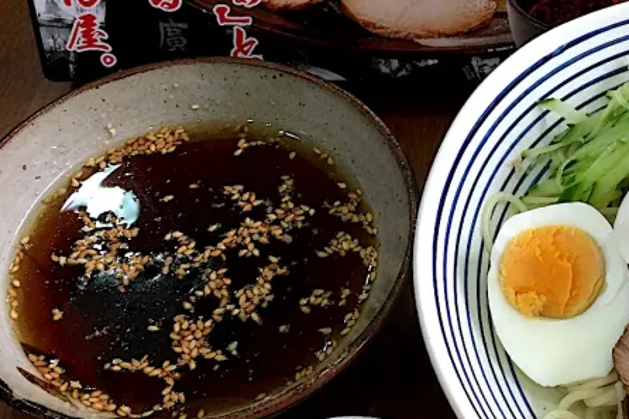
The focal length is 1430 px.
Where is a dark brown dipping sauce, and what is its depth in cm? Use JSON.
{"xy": [192, 274], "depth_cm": 45.8}
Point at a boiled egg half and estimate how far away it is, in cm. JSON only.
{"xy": [559, 292], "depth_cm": 41.5}
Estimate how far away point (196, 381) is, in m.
0.429
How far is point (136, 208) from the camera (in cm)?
47.5
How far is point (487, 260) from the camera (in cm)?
42.8
